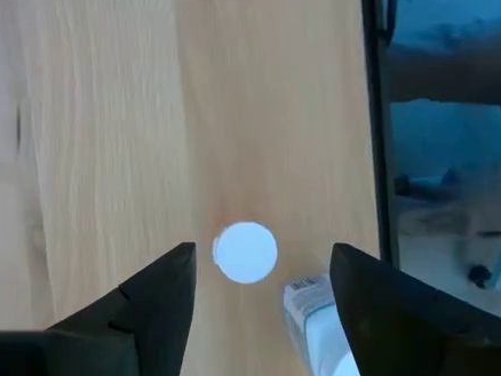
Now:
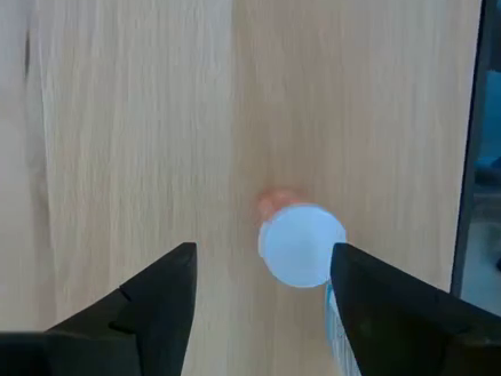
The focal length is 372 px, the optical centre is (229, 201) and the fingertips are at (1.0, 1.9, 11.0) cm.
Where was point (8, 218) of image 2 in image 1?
[7, 266]
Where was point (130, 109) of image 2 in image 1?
[108, 161]
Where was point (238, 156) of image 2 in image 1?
[196, 191]
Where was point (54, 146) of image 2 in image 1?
[48, 198]
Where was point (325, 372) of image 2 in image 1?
[291, 371]
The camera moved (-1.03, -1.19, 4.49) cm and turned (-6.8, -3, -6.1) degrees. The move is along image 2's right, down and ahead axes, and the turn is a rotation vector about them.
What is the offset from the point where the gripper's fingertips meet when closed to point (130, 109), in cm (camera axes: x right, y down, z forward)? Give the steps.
In image 1: (108, 161)
Lens distortion: small
Corrected for the turn = (108, 161) rotated by (6.8, 3, 6.1) degrees = (134, 105)
Parallax in x = 134 - 130 = 4 px, too small to triangulate
Depth by eye ~ 17.1 cm
Right of the camera = (x - centre x) * depth / focal length = (130 - 229) * 17.1 / 372 = -4.6 cm
Down from the camera = (y - centre y) * depth / focal length = (109 - 201) * 17.1 / 372 = -4.2 cm
From the fingertips = (right, down, depth) - fingertips = (-4.6, -4.2, 17.1) - (1.0, 1.9, 11.0) = (-5.6, -6.1, 6.1) cm
Is that point where the fingertips would close? no
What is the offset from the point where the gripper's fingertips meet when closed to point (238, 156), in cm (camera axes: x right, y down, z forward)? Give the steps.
In image 1: (196, 191)
Lens distortion: small
Corrected for the turn = (196, 191) rotated by (6.8, 3, 6.1) degrees = (219, 144)
Parallax in x = 219 - 238 = -19 px
Pixels from centre = 219 - 229 = -10 px
Depth = (focal length * move right - pixels from centre * move ahead) / parallax = (372 * (-1.03) - (-10) * 4.49) / (-19) = (-383.16 - (-44.9)) / (-19) = -338.26 / (-19) = 17.8 cm
Right of the camera = (x - centre x) * depth / focal length = (238 - 229) * 17.8 / 372 = 0.4 cm
Down from the camera = (y - centre y) * depth / focal length = (156 - 201) * 17.8 / 372 = -2.2 cm
From the fingertips = (right, down, depth) - fingertips = (0.4, -2.2, 17.8) - (1.0, 1.9, 11.0) = (-0.6, -4.1, 6.8) cm
Is that point where the fingertips would close? no
